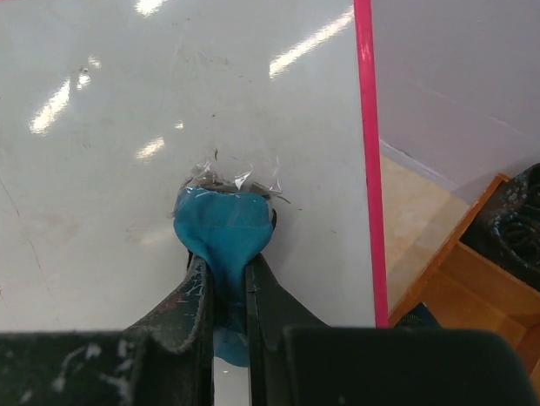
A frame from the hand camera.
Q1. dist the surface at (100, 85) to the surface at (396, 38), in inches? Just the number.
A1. 11.0

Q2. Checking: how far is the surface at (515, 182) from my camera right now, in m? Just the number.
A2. 0.311

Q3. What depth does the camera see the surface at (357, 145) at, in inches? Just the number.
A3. 5.4

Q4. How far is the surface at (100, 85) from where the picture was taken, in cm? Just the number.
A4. 12.4

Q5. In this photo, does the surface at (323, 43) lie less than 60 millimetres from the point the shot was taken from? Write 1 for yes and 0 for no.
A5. 0

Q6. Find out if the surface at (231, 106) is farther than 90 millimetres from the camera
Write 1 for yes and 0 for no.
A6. 1

